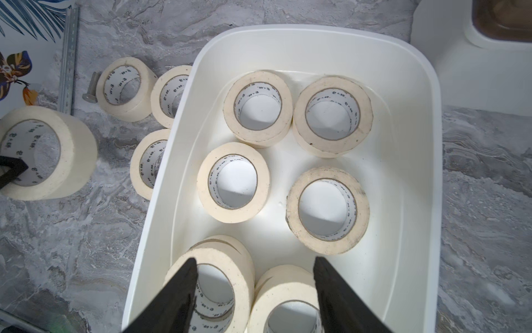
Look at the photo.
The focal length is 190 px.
- Quick one: fingertip distance to the roll beneath located at (337, 243) in m?
= 0.198
- Quick one: fingertip distance to the glossy white storage box located at (388, 268) in m?
= 0.245
